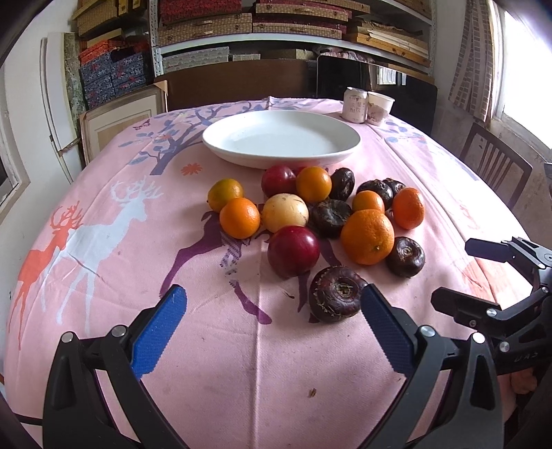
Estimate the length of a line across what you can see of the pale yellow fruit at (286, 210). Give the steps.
Actual size ≈ 4.3 cm
Opposite edges: (260, 217), (306, 206)
Size in the image = sqrt((306 - 260)^2 + (217 - 206)^2) = 47 px
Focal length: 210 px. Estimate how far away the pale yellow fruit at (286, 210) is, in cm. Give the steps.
Depth = focal length * actual size / size in the image = 210 * 4.3 / 47 = 19.2 cm
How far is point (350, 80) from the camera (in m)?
0.953
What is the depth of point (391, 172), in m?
0.296
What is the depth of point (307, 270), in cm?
16.3
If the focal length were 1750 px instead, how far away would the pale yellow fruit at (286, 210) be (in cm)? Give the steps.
Depth = focal length * actual size / size in the image = 1750 * 4.3 / 47 = 160.1 cm
